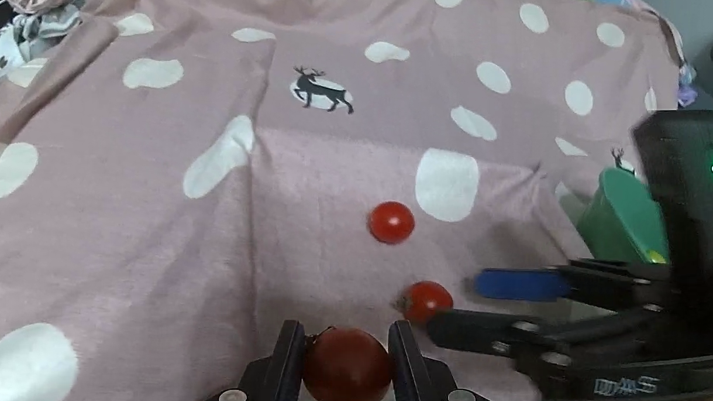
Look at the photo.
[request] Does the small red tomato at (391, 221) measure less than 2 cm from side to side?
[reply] no
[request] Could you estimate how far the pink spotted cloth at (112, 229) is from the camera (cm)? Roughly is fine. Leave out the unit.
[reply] 19
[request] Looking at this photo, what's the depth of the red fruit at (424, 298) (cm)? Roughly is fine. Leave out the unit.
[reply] 20
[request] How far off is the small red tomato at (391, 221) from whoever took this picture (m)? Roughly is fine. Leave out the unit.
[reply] 0.24
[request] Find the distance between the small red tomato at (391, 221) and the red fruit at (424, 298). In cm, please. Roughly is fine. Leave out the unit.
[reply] 6
